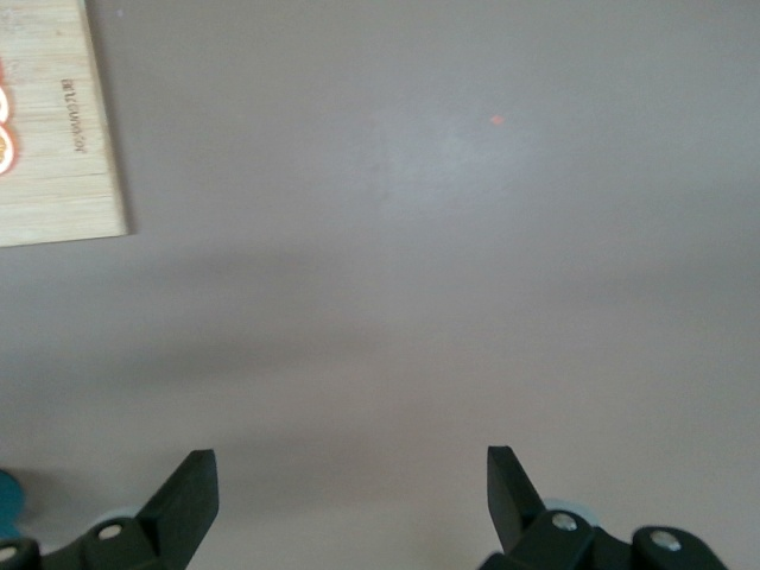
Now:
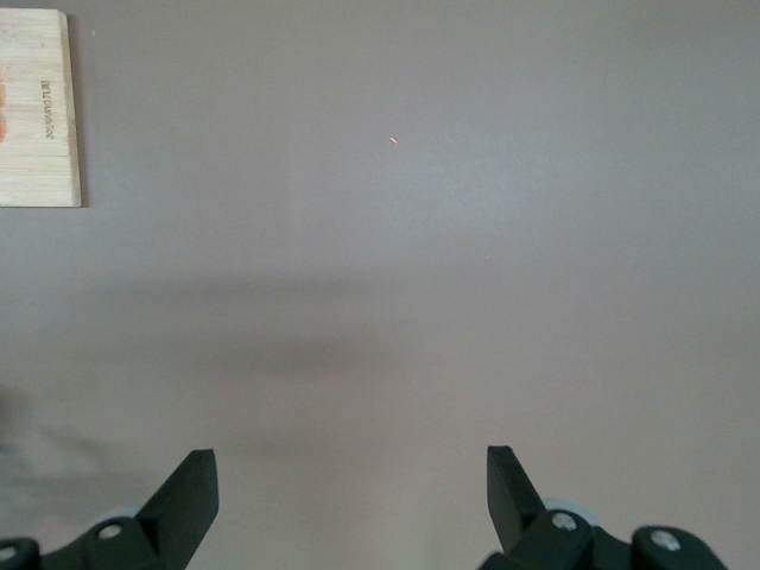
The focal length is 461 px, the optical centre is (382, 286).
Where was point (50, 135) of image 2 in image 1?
[81, 149]
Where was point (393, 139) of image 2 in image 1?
[497, 117]
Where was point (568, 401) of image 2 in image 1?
[693, 386]
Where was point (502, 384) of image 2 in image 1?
[627, 376]
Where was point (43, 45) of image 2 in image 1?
[59, 33]
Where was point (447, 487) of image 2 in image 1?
[574, 494]
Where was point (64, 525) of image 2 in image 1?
out of view
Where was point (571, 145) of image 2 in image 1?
[689, 107]
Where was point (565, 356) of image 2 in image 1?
[689, 339]
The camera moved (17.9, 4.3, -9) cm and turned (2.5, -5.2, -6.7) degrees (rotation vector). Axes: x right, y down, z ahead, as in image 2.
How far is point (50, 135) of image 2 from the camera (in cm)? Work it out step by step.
Match in image 1: (81, 149)
Lens distortion: small
With the camera's turn undone = (81, 149) rotated by (-2.5, 5.2, 6.7) degrees = (156, 147)
Disparity in x = 156 - 50 = 106 px
Pixels from centre = 156 - 382 = -226 px
Depth = (focal length * move right - pixels from centre * move ahead) / disparity = (461 * 17.9 - (-226) * (-9)) / 106 = (8251.9 - 2034) / 106 = 6217.9 / 106 = 58.7 cm
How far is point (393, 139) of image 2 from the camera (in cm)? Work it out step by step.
Match in image 1: (497, 117)
Lens distortion: small
With the camera's turn undone = (497, 117) rotated by (-2.5, 5.2, 6.7) degrees = (559, 152)
Disparity in x = 559 - 393 = 166 px
Pixels from centre = 559 - 382 = 177 px
Depth = (focal length * move right - pixels from centre * move ahead) / disparity = (461 * 17.9 - 177 * (-9)) / 166 = (8251.9 - (-1593)) / 166 = 9844.9 / 166 = 59.3 cm
